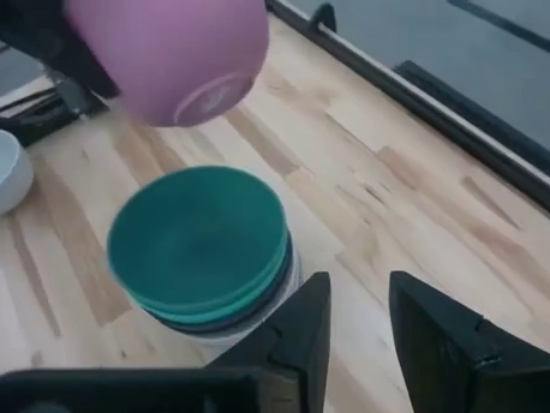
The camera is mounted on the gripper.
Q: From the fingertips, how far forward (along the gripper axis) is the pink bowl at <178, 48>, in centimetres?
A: The pink bowl at <178, 48>: 15.4 centimetres.
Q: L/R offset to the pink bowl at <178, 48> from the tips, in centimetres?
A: Maybe 9.6 centimetres to the left.
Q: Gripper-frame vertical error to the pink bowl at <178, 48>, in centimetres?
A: You'd move 6.9 centimetres up.
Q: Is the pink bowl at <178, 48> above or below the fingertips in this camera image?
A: In the camera image, the pink bowl at <178, 48> is above the fingertips.
